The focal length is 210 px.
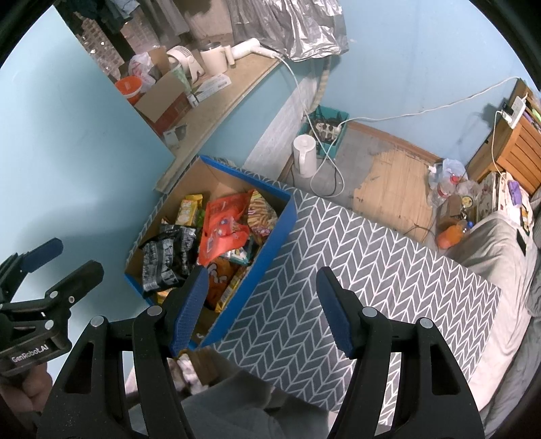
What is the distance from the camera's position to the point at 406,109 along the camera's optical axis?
91.0cm

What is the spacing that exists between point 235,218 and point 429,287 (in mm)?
415

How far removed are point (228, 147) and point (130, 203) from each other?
41.0 centimetres

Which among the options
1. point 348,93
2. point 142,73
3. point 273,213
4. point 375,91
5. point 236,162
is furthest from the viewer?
point 348,93

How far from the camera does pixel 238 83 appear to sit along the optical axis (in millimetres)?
627

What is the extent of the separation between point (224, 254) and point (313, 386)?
1.026 ft

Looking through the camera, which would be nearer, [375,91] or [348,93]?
[375,91]

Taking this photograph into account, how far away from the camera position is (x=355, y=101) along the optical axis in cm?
109.8

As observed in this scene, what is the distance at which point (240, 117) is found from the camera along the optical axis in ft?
2.329

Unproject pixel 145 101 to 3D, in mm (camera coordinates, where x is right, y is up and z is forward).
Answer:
(-325, 329, 455)

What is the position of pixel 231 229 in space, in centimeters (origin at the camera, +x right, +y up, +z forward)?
(-4.6, -1.7, 32.3)

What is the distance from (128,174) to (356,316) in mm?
528

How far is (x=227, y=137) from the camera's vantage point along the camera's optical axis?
70.3 centimetres

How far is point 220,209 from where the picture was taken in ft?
1.218

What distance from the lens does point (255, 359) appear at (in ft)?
1.127

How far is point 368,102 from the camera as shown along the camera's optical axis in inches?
41.18

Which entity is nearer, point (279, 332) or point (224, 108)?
point (279, 332)

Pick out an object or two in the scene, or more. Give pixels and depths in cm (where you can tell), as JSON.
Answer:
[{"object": "box", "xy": [274, 250]}, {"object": "bed", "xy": [500, 257]}, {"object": "black bag", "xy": [166, 260], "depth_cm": 29.7}]
